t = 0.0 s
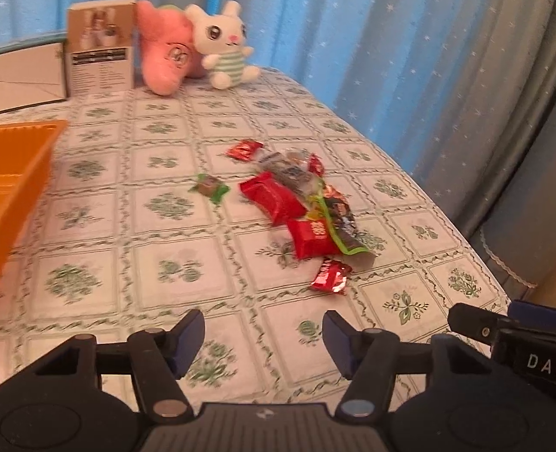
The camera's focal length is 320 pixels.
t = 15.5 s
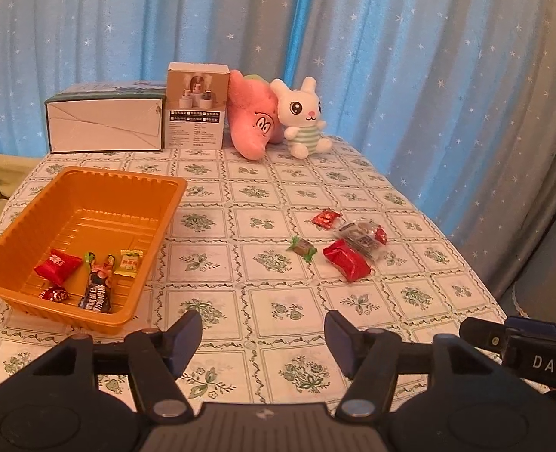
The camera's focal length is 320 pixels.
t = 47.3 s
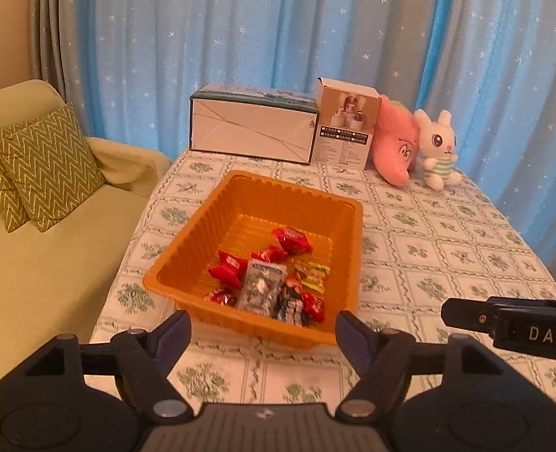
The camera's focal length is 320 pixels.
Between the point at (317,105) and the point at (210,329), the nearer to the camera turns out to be the point at (210,329).
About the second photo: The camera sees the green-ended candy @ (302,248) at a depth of 45.8 cm.
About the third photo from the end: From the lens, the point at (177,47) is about 53.4 cm away.
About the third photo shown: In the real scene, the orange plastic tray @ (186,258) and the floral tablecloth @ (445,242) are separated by 45.4 cm, point to point.
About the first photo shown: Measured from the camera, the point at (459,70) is 88.0 cm away.
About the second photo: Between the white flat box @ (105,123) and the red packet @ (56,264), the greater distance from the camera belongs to the white flat box.
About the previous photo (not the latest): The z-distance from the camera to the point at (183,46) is 81.3 cm.
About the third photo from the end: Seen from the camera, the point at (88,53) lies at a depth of 45.7 cm.
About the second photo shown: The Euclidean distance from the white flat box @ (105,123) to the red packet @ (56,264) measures 39.0 cm.
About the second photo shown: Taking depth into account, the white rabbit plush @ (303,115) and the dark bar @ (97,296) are 55.6 cm apart.
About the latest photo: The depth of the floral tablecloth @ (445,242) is 54.0 cm.
